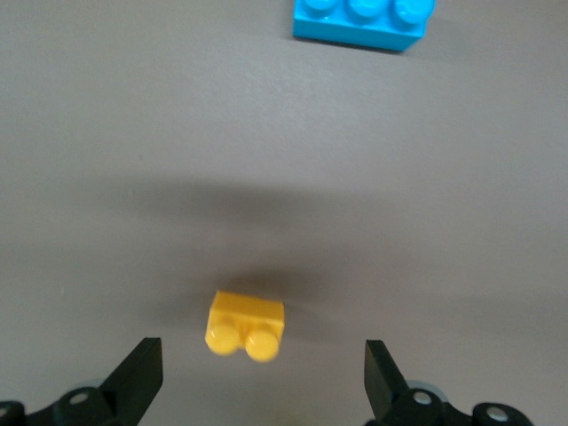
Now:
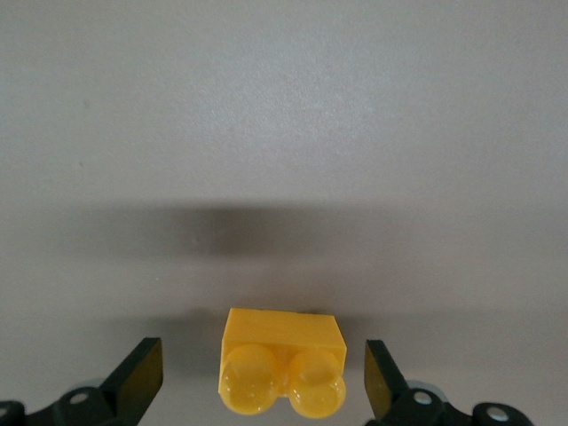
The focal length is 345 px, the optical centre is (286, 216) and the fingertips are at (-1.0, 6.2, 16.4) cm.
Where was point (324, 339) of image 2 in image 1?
[273, 317]
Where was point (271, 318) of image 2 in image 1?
[243, 301]
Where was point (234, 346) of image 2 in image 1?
[218, 315]
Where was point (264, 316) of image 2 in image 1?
[239, 300]
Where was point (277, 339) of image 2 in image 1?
[245, 315]
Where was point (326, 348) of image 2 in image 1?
[273, 322]
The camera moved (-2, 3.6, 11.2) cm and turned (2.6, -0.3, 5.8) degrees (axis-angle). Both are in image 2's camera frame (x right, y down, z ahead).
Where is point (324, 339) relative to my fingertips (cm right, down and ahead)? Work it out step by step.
Match in image 1: (273, 317)
Lens distortion: small
Without the rotation = (273, 317) rotated by (-2.6, 0.3, -5.8) degrees = (286, 335)
Disparity in x = 286 - 324 = -38 px
Pixels from centre = 286 - 286 = 0 px
Depth = (focal length * move right - pixels from centre * move ahead) / disparity = (345 * (-2) - 0 * 11.2) / (-38) = (-690 - 0) / (-38) = -690 / (-38) = 18.2 cm
Right of the camera = (x - centre x) * depth / focal length = (324 - 286) * 18.2 / 345 = 2.0 cm
Down from the camera = (y - centre y) * depth / focal length = (339 - 216) * 18.2 / 345 = 6.5 cm
From the fingertips = (right, down, depth) - fingertips = (2.0, 6.5, 18.2) - (-1.0, 6.2, 16.4) = (3.0, 0.3, 1.8) cm
Between the fingers? no
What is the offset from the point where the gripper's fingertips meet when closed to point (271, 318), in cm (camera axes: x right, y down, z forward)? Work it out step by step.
Match in image 1: (243, 301)
Lens distortion: small
Without the rotation = (243, 301) rotated by (-2.6, 0.3, -5.8) degrees = (254, 322)
Disparity in x = 254 - 271 = -17 px
Pixels from centre = 254 - 286 = -32 px
Depth = (focal length * move right - pixels from centre * move ahead) / disparity = (345 * (-2) - (-32) * 11.2) / (-17) = (-690 - (-358.4)) / (-17) = -331.6 / (-17) = 19.5 cm
Right of the camera = (x - centre x) * depth / focal length = (271 - 286) * 19.5 / 345 = -0.8 cm
Down from the camera = (y - centre y) * depth / focal length = (318 - 216) * 19.5 / 345 = 5.8 cm
From the fingertips = (right, down, depth) - fingertips = (-0.8, 5.8, 19.5) - (-1.0, 6.2, 16.4) = (0.2, -0.4, 3.1) cm
Between the fingers? no
